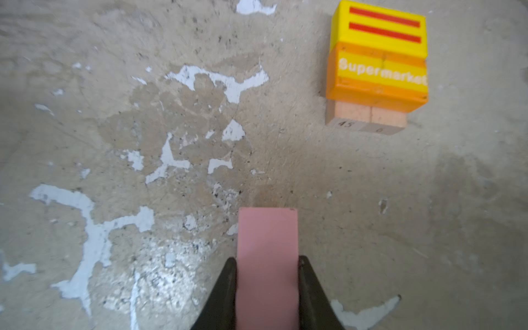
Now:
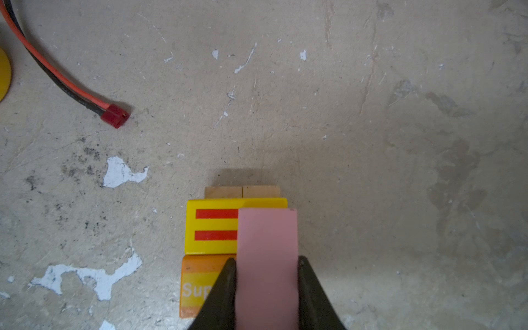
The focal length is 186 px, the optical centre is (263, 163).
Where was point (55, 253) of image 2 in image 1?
[190, 56]
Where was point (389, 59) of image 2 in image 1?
out of view
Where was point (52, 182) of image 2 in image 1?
out of view
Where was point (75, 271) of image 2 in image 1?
[207, 74]
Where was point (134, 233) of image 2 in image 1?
[262, 54]
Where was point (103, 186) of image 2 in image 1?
[236, 11]
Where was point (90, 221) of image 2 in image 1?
[223, 36]
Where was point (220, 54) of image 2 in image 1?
out of view
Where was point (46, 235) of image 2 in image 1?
[183, 40]
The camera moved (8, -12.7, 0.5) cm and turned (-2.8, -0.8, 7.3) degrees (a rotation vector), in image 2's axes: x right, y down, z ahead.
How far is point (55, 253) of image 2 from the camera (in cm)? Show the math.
Same point in image 1: (190, 56)
Lens distortion: small, but non-square pixels can throw off triangulation
Estimated depth ≈ 12.4 cm
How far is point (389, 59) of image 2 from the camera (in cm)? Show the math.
Same point in image 1: out of view, so can't triangulate
Estimated depth ≈ 15.7 cm
